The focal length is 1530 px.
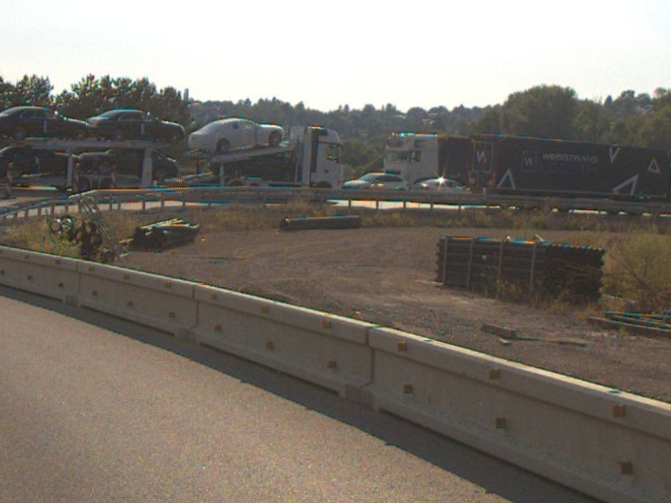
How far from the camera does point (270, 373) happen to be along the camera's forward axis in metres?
11.9

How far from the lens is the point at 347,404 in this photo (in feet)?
34.4

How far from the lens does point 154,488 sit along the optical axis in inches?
295

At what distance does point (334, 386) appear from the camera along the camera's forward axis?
11.0 m

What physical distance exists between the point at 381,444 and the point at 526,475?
1059mm

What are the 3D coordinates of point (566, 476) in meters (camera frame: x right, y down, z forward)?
(1.13, 1.06, 7.86)

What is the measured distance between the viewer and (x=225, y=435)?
918cm

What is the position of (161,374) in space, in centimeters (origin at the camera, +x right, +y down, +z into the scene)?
(-133, 90, 1168)

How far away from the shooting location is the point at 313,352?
38.2 ft

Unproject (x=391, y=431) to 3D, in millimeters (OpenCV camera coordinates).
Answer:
(328, 1024, 9308)

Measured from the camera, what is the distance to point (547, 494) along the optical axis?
7.66 meters

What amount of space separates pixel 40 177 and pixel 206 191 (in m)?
10.1

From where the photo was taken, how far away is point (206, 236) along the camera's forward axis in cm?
6070

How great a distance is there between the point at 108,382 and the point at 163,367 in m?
1.34

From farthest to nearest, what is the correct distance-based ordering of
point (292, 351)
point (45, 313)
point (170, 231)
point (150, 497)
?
point (170, 231) → point (45, 313) → point (292, 351) → point (150, 497)

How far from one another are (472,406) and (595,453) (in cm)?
146

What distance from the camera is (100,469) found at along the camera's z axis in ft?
25.9

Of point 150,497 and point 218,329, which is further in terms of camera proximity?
point 218,329

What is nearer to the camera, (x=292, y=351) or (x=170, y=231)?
(x=292, y=351)

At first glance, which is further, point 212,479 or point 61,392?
point 61,392

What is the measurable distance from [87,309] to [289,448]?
9.04m

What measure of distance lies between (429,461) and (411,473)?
349mm

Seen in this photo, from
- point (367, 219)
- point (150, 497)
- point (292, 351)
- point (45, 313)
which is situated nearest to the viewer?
point (150, 497)
